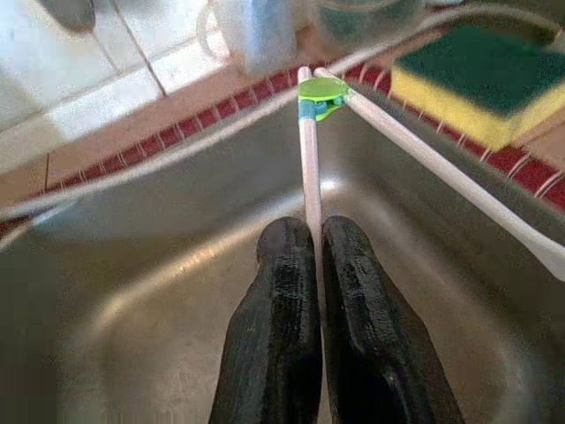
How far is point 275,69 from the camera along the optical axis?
33.7cm

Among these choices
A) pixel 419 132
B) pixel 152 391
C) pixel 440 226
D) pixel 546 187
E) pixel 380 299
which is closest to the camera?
pixel 380 299

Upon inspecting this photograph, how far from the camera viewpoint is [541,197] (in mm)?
195

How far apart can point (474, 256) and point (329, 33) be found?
0.221m

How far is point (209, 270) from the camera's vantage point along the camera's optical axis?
408mm

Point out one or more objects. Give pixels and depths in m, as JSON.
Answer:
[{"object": "green clip", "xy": [320, 93], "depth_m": 0.146}]

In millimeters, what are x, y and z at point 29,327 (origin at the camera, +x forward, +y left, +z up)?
(319, 231, -107)

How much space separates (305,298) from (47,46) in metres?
0.357

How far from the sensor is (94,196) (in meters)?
0.316

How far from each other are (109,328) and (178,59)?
29.2 cm

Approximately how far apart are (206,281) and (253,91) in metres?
0.213

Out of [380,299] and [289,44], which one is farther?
[289,44]

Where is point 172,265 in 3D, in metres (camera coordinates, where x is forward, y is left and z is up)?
(0.404, 0.128, -0.065)

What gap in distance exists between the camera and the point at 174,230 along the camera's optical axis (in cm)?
38.2

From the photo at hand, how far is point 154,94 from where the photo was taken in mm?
370

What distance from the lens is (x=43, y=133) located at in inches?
13.81

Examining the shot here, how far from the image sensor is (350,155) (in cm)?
37.2

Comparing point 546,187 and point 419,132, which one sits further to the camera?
point 419,132
